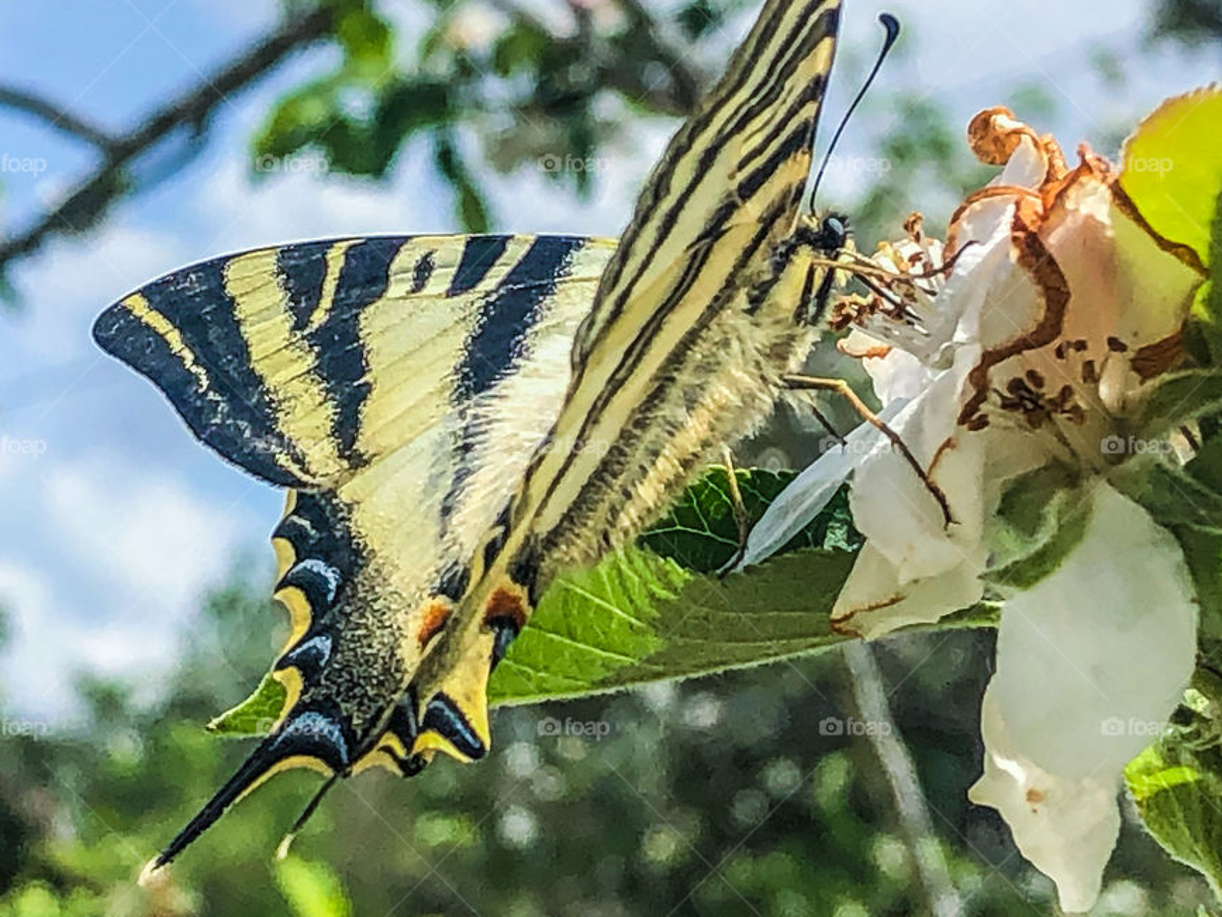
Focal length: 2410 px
Query: How far does the camera sit from the white blossom at (1048,420)?
A) 12.8 cm
B) 7.2 cm
Result: A)
Query: What is the true length of the white blossom at (1048,420), not its size in pixels?
A) 2.1 cm
B) 4.2 cm
C) 8.1 cm
D) 16.0 cm
Result: B)
